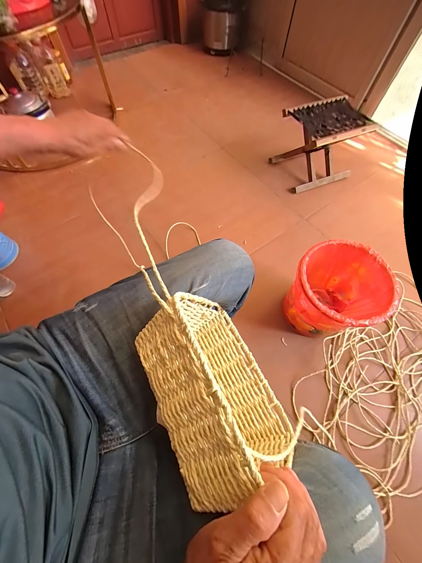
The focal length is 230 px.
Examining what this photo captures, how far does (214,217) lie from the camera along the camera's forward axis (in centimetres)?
101.4

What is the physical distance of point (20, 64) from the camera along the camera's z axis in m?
1.142

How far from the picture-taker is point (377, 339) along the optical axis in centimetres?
77.3

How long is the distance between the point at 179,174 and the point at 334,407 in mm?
1125

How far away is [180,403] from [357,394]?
691mm

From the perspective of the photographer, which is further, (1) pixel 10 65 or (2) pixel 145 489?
(1) pixel 10 65

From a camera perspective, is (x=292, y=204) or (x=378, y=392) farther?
(x=292, y=204)

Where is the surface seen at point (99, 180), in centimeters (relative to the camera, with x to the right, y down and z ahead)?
(-54.3, -49.3, 111.8)

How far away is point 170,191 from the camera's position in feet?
3.492

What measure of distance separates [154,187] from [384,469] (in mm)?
906

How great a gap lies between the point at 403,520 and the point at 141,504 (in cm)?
73.6

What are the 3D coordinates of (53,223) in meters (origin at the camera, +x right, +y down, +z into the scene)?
(-0.676, -0.247, 0.984)

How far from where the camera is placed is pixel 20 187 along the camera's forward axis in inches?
41.10

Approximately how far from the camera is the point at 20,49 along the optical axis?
1.096m

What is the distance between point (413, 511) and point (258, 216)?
40.38 inches

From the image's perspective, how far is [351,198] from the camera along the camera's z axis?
3.487ft

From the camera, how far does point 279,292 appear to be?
86.6 centimetres

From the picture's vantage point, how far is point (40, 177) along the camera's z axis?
42.26 inches

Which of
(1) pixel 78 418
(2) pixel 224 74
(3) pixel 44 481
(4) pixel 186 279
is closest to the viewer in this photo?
(3) pixel 44 481

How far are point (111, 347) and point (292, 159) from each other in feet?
3.934

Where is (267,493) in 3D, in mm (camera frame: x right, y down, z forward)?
(49, 183, 198)

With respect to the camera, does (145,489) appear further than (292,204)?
No

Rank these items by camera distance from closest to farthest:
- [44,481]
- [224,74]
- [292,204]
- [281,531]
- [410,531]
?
[281,531] → [44,481] → [410,531] → [292,204] → [224,74]
